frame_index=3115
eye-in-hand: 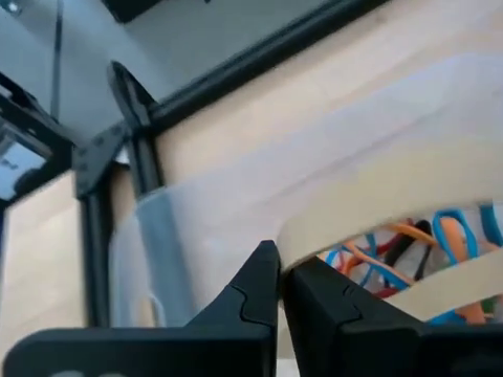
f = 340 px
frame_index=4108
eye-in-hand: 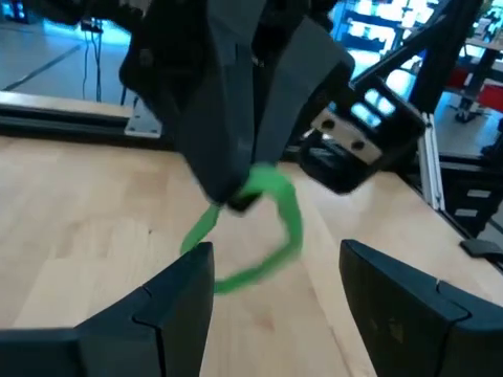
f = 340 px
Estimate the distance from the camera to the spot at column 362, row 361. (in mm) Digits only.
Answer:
252
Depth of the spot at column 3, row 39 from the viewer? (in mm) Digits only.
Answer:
4154
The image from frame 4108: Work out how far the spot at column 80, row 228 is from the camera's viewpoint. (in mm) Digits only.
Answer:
321
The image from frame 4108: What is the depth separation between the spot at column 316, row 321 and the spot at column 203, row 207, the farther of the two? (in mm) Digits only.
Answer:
113
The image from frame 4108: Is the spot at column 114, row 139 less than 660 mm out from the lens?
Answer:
yes
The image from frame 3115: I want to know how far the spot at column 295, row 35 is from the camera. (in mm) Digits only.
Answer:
295
